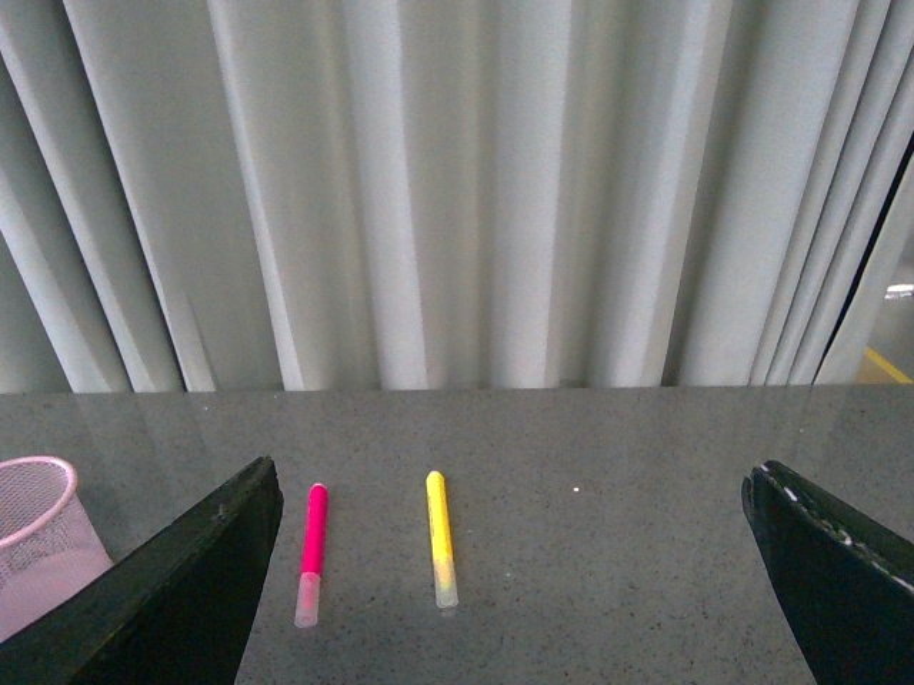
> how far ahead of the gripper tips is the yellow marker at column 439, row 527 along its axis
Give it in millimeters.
Roughly 250 mm.
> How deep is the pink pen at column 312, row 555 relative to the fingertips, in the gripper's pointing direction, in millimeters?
221 mm along the approach axis.
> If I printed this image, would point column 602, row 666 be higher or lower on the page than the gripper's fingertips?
In the image, point column 602, row 666 appears lower than the gripper's fingertips.
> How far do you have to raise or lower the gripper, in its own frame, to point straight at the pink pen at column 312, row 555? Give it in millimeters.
You'd move 286 mm down.
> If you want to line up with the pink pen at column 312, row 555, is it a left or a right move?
The pink pen at column 312, row 555? left.
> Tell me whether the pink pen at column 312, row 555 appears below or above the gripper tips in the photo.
In the photo, the pink pen at column 312, row 555 is below the gripper tips.
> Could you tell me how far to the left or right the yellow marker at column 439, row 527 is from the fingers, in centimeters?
2.4 cm to the left, roughly.
